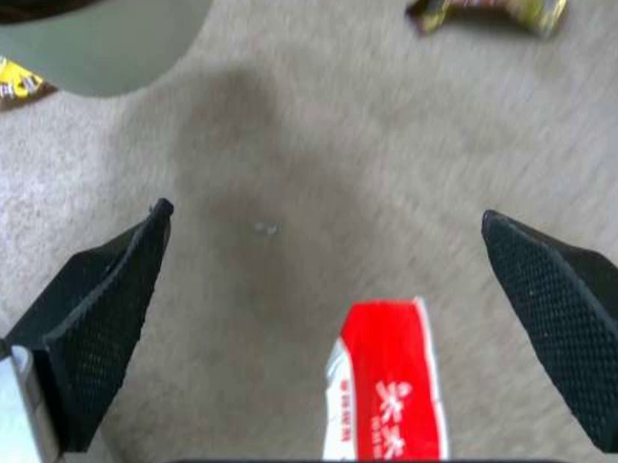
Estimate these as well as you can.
From where the picture was taken, pixel 402,308 is about 30.8 cm away.
From the camera's viewpoint, the farther of pixel 581,77 and pixel 523,428 is pixel 581,77.
In this image, the depth of pixel 264,332 is roughly 31.9 cm.
The nearer to the camera, of pixel 476,75 and pixel 284,338, is pixel 284,338.
Measured from the camera, pixel 189,80 is 45.1 cm away.
